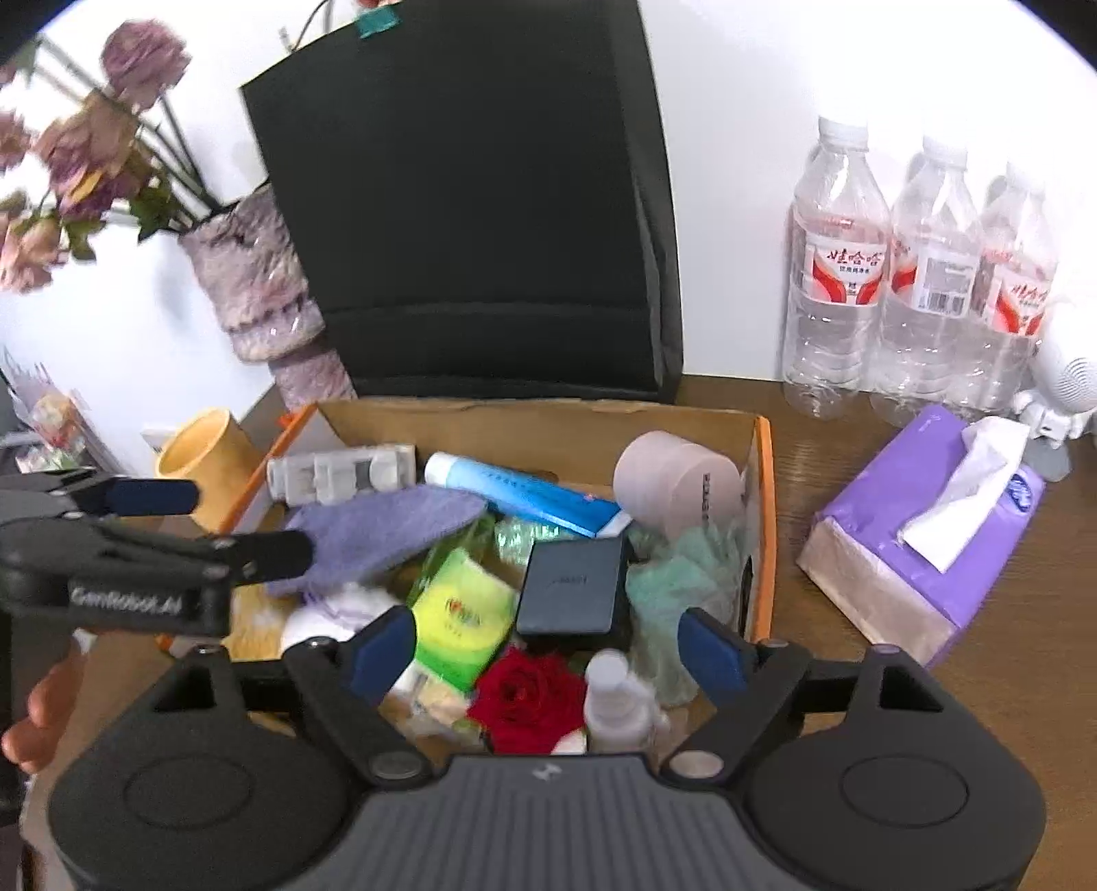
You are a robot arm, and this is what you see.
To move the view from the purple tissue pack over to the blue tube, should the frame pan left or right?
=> Left.
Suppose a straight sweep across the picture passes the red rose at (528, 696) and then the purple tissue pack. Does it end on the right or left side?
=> Right.
